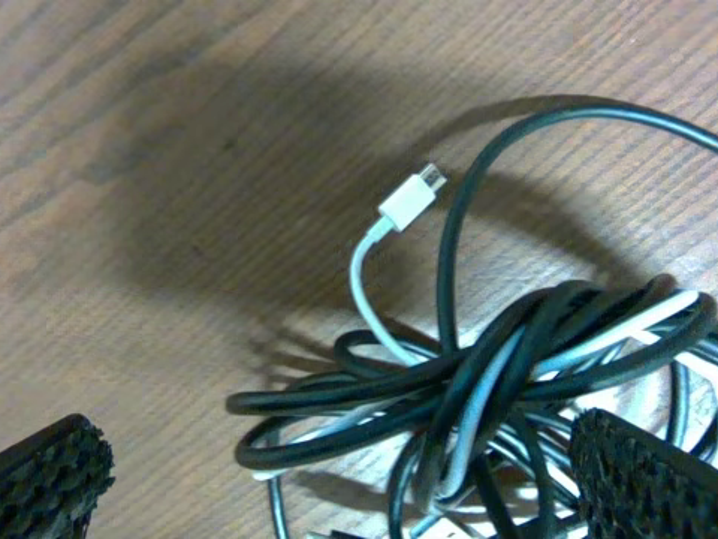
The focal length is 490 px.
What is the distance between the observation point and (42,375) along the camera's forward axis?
0.571 feet

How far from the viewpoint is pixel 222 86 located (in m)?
0.160

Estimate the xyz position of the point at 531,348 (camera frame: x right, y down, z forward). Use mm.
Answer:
(33, 15, 95)

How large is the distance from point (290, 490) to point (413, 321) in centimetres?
7.5

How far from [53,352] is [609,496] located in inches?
7.06

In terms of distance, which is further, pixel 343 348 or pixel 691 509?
pixel 343 348

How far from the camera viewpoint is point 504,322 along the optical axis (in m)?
0.097

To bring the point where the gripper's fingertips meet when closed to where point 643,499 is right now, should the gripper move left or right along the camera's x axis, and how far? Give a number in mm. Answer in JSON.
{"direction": "right", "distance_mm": 48}

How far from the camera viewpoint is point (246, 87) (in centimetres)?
15.9

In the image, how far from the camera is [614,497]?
3.22 inches

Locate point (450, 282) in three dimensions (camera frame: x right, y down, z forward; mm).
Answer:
(30, 4, 160)

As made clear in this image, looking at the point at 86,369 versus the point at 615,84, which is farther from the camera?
the point at 86,369

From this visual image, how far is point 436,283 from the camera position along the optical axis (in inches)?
6.37

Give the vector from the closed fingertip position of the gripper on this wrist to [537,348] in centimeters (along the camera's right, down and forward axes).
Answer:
(4.0, -1.9, 0.1)

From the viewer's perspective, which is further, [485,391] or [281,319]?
[281,319]

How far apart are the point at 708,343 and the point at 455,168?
83mm

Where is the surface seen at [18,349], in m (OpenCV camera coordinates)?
(-0.127, 0.030, 0.174)

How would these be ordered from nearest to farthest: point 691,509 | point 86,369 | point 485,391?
point 691,509 → point 485,391 → point 86,369

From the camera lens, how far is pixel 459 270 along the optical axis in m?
0.161

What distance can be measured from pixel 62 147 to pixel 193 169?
4.9 cm

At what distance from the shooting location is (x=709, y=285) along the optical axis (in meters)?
0.157

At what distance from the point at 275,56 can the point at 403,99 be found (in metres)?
0.044

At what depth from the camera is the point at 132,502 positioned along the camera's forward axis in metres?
0.176

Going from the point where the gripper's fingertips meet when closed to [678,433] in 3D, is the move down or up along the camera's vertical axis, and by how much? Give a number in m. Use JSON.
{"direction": "down", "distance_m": 0.018}

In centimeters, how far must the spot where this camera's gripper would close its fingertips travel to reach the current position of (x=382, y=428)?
1.3

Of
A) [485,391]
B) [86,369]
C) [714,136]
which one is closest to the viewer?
[485,391]

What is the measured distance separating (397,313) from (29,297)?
13.4 centimetres
